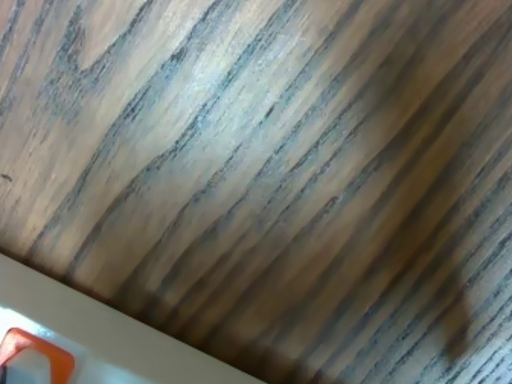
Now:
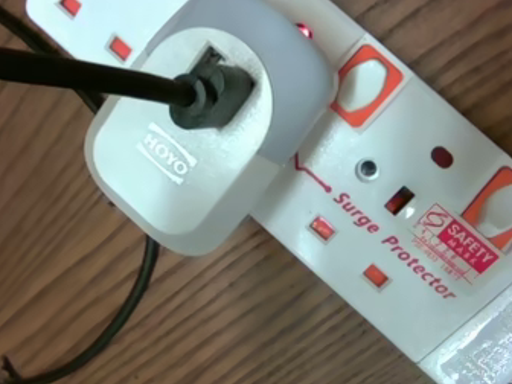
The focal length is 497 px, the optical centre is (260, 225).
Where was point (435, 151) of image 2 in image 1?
out of view
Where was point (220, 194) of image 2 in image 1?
out of view
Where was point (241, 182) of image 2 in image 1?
out of view
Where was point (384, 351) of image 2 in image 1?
out of view
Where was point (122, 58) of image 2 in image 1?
out of view
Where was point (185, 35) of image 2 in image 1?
out of view
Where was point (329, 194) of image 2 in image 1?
out of view
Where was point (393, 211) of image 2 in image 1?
out of view
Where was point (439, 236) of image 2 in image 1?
out of view
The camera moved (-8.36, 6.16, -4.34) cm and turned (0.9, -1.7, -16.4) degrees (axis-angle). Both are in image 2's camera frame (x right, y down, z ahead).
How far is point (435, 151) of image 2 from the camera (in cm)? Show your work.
Same point in image 1: out of view, so can't triangulate
Depth: about 14.3 cm
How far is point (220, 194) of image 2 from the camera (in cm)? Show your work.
Same point in image 1: out of view, so can't triangulate
Depth: about 12.5 cm
